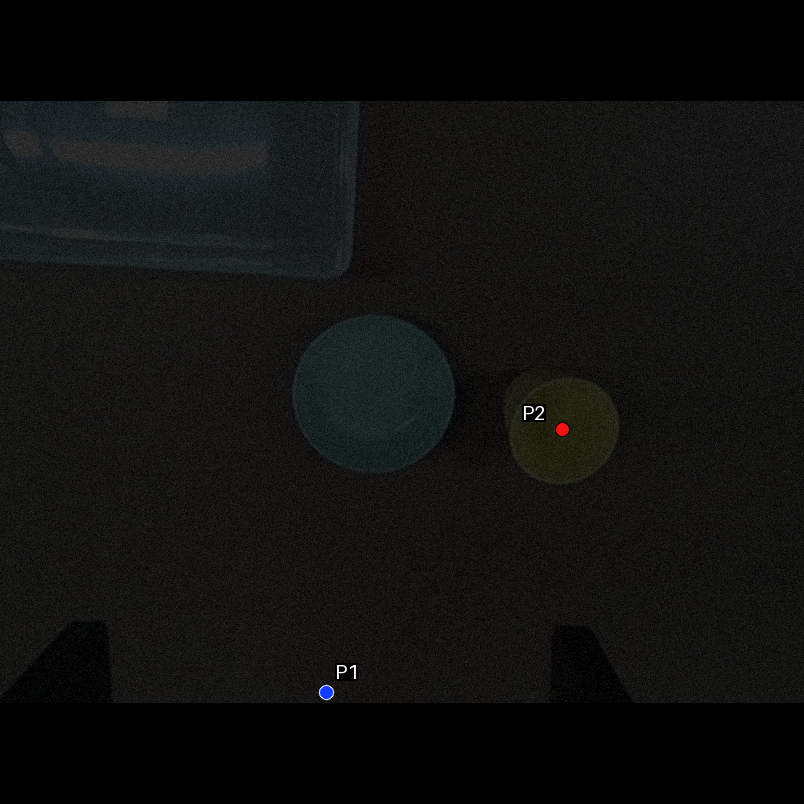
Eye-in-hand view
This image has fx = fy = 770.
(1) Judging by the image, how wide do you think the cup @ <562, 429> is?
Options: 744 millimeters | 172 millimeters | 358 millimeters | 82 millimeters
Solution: 82 millimeters
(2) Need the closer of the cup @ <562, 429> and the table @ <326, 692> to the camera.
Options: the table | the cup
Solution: the cup
